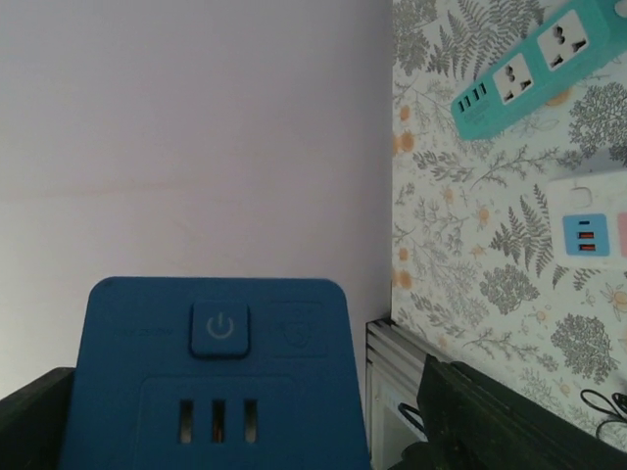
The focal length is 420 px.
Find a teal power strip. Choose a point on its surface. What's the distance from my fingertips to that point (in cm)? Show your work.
Where the fingertips would meet: at (262, 388), depth ≈ 9.5 cm
Teal power strip: at (585, 36), depth ≈ 31.9 cm
Ahead = object depth - fingertip depth = 31.9 - 9.5 = 22.4 cm
Right of the fingertips ≈ 25.2 cm
Down from the fingertips ≈ -18.9 cm
Total distance = sqrt(ahead^2 + right^2 + down^2) = sqrt(22.4^2 + 25.2^2 + (-18.9)^2) = 38.7 cm
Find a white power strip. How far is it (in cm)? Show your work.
Position in the image: (607, 206)
Edges: (606, 171), (606, 268)
Size in pixels = 268 - 171 = 97 px
True size ≈ 7.6 cm
Depth = focal length * true size / size in pixels = 420 * 7.6 / 97 = 32.9 cm
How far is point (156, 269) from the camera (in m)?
0.61
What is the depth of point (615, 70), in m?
0.33
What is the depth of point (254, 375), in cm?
8.5
